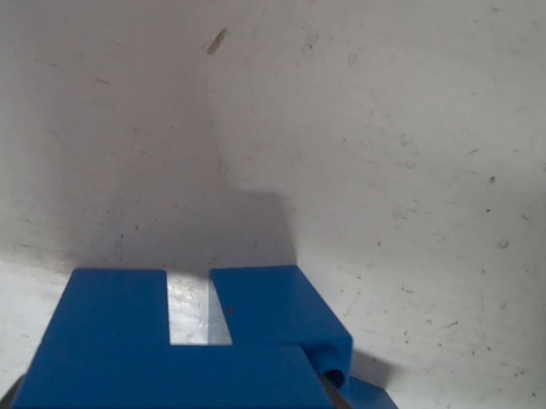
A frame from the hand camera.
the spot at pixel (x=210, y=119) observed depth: 11.4 cm
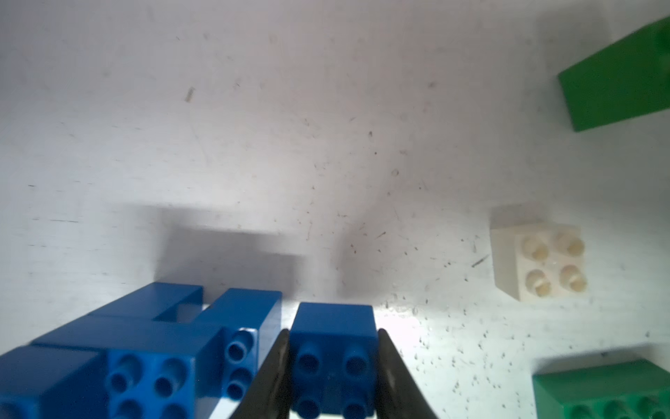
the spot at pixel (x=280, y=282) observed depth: 13.9 cm
